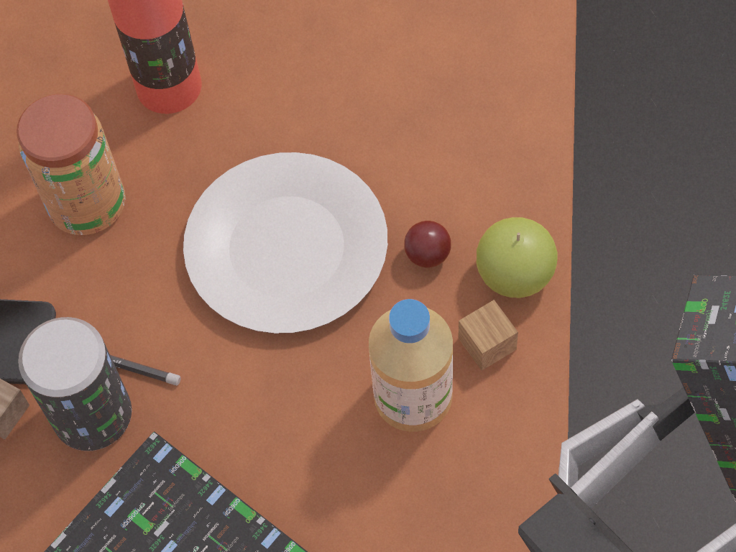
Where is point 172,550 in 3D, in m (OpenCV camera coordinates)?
(-0.152, 0.213, 1.232)

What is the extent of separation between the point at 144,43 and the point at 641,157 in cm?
113.6

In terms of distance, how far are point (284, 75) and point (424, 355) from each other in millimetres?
377

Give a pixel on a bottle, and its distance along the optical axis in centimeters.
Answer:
[411,366], 118.5 centimeters

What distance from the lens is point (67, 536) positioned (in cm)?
124.0

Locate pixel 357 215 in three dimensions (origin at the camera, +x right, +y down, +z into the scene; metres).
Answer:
(-0.009, -0.052, 1.365)

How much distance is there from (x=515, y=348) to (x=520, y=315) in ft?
0.106

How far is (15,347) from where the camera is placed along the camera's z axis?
132.5cm

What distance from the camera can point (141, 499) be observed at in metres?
1.251

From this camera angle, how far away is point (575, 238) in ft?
7.391

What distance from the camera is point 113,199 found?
135.6 centimetres

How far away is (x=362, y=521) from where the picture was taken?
49.27 inches

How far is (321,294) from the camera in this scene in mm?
1335

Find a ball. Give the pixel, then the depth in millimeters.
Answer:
(428, 244), 1319 millimeters

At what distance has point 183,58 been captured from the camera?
137.8cm

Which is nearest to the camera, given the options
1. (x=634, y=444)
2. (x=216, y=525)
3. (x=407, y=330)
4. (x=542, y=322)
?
(x=634, y=444)

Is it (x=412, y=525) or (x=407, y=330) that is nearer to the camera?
(x=407, y=330)

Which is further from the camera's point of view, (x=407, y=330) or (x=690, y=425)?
(x=690, y=425)

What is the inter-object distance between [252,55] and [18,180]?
0.792ft
